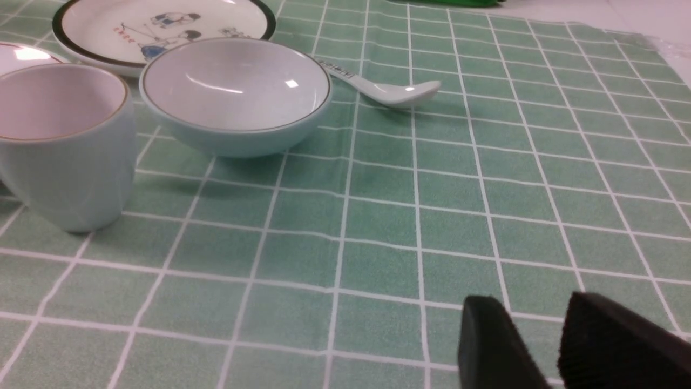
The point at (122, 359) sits 23.4 centimetres from the camera.
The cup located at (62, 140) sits 22.9 centimetres from the camera.
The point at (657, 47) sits 58.3 centimetres from the camera.
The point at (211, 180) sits 33.3 centimetres from the camera.
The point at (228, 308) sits 26.1 centimetres from the camera.
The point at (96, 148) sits 24.3 centimetres from the camera.
